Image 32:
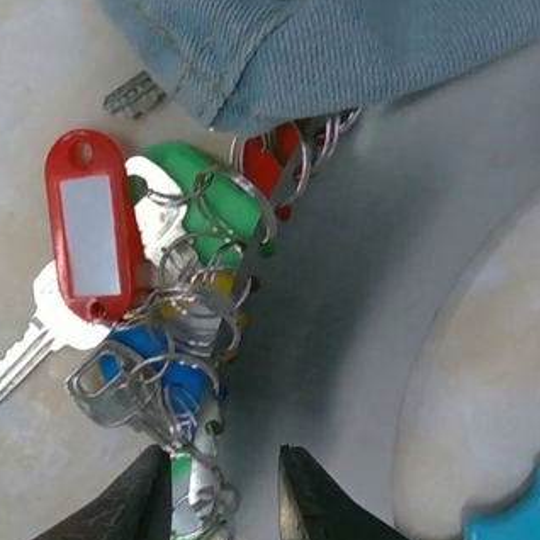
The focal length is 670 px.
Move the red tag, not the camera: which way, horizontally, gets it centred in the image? right
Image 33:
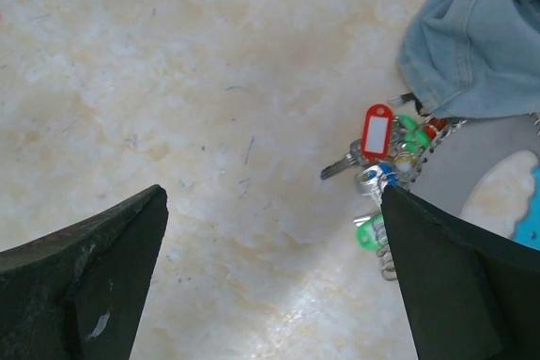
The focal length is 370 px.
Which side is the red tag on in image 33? right
